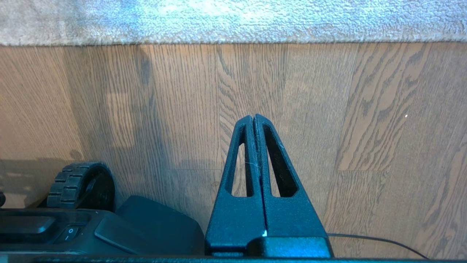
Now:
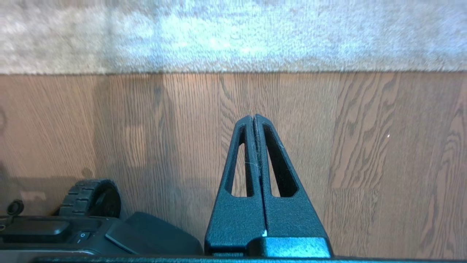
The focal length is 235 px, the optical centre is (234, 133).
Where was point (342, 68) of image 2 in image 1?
[362, 38]
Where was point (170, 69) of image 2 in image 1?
[158, 40]
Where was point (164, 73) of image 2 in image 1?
[151, 44]
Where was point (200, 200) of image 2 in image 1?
[198, 182]
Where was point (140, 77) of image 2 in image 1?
[123, 48]
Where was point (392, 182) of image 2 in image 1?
[404, 164]
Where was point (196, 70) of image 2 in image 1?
[189, 40]
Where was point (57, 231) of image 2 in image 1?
[41, 229]
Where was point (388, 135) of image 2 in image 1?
[406, 115]
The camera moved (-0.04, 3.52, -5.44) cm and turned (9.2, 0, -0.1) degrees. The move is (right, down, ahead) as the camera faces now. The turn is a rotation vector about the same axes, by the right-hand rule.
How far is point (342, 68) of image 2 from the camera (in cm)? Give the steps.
Same point in image 1: (362, 38)
Lens distortion: small
With the camera's turn undone = (362, 38) rotated by (-9.2, 0, 0.1) degrees = (356, 80)
Parallax in x = 356 − 342 = 14 px
Pixels from centre = 356 − 234 = 122 px
Depth = (focal length × move right − pixels from centre × move ahead) / parallax = (235 × (-0.04) − 122 × (-5.44)) / 14 = (-9.4 − (-663.68)) / 14 = 654.28 / 14 = 46.7 cm
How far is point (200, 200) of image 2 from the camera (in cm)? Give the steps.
Same point in image 1: (198, 182)
Lens distortion: small
With the camera's turn undone = (198, 182) rotated by (-9.2, 0, 0.1) degrees = (196, 223)
Parallax in y = 223 − 200 = 23 px
Pixels from centre = 223 − 133 = 90 px
Depth = (focal length × move down − pixels from centre × move ahead) / parallax = (235 × 3.52 − 90 × (-5.44)) / 23 = (827.2 − (-489.6)) / 23 = 1316.8 / 23 = 57.3 cm
